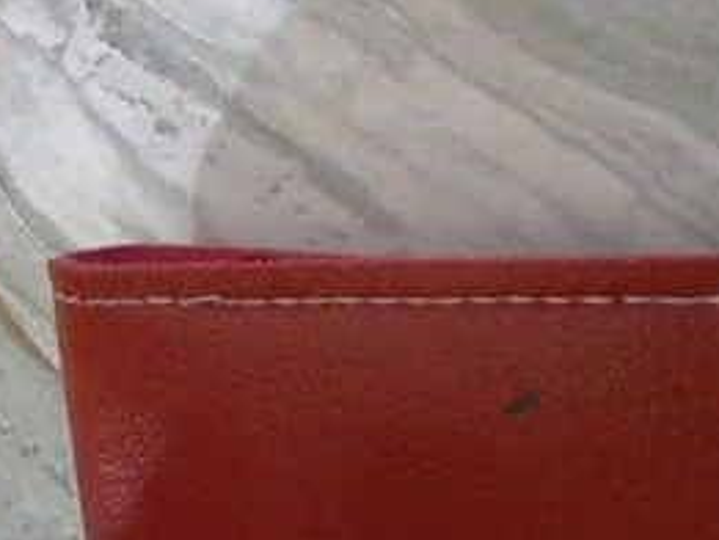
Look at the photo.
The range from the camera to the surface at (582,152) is 95 mm.
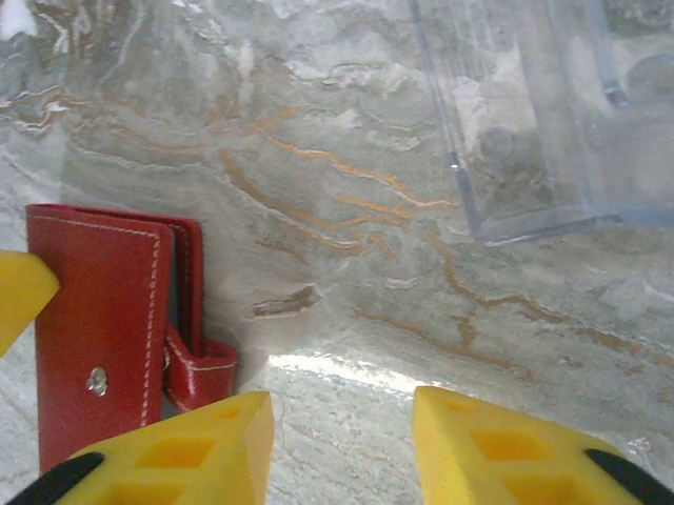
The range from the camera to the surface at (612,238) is 88 mm.
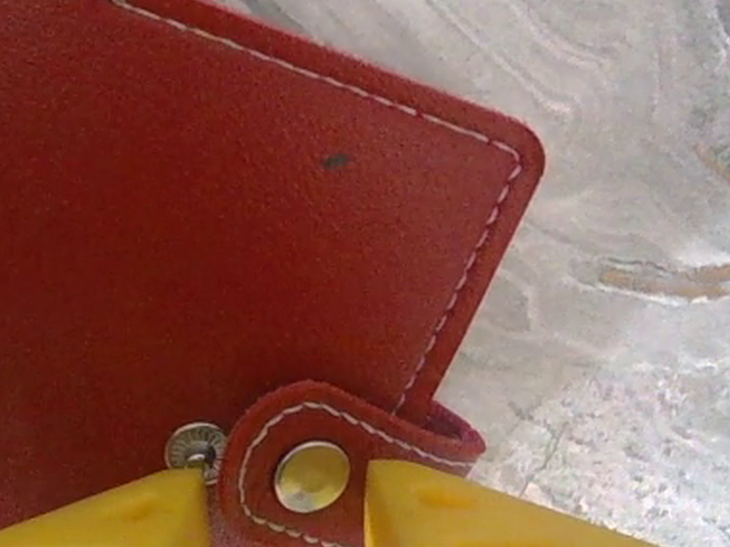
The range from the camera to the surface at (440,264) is 91 mm.
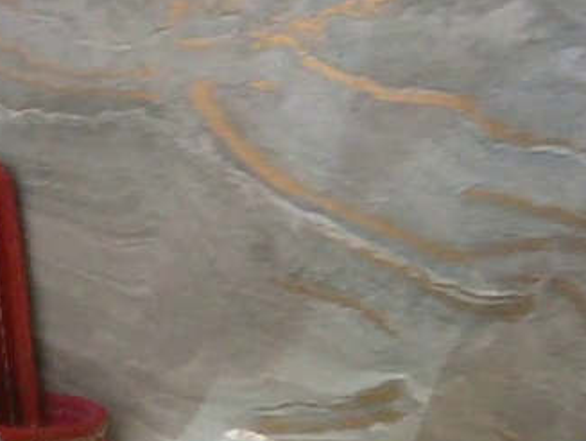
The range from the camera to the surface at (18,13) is 106 mm.
